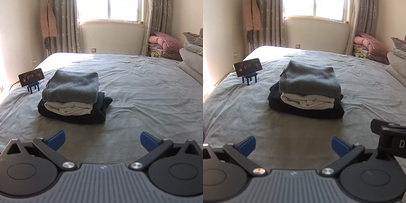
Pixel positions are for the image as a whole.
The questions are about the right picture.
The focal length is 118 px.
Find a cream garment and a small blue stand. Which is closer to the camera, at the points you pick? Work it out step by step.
Cream garment: pixel (307, 102), depth ≈ 36.9 cm
Small blue stand: pixel (249, 75), depth ≈ 56.0 cm
Depths: 36.9 < 56.0
Answer: cream garment
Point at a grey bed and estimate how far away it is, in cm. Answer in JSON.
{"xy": [310, 140], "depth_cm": 33.0}
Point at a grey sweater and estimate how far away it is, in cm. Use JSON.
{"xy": [309, 79], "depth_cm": 35.5}
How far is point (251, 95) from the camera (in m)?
0.487
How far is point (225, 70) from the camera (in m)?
1.507
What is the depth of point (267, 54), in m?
1.001
